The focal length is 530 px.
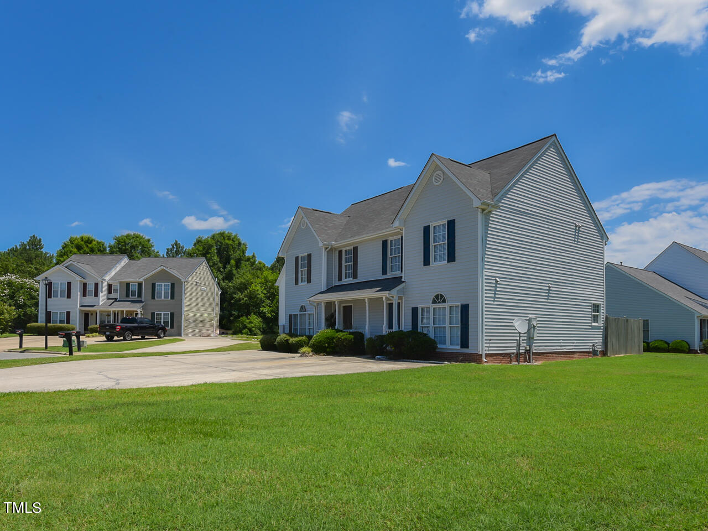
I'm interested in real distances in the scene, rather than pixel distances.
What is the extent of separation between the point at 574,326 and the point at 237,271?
52.5 m

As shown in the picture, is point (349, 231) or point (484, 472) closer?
point (484, 472)

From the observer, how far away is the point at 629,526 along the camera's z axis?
13.2 ft

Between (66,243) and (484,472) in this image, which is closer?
(484,472)

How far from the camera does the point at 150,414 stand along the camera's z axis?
26.5 ft

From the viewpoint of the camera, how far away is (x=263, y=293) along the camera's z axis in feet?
185

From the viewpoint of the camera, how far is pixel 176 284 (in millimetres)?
51344

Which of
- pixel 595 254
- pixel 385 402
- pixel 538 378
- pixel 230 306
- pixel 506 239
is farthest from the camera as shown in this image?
pixel 230 306

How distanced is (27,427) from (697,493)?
791cm

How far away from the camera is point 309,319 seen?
99.5ft

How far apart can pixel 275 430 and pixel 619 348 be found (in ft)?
80.7

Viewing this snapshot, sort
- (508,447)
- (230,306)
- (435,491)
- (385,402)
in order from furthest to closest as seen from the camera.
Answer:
(230,306)
(385,402)
(508,447)
(435,491)

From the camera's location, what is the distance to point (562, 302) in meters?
23.6

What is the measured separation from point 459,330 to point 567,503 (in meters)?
16.6

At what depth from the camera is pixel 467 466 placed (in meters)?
5.37

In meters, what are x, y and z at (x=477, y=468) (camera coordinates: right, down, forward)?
(1.24, 2.04, 5.28)

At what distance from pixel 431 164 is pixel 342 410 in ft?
51.9

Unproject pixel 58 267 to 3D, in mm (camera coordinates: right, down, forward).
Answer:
(-30011, 197, 53312)

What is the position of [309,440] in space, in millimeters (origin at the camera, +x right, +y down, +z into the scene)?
(-542, 2130, 6391)

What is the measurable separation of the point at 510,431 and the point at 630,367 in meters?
13.0

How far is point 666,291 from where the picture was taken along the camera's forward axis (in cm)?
3472

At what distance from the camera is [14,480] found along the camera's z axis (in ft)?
16.1

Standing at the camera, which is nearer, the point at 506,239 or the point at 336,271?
the point at 506,239
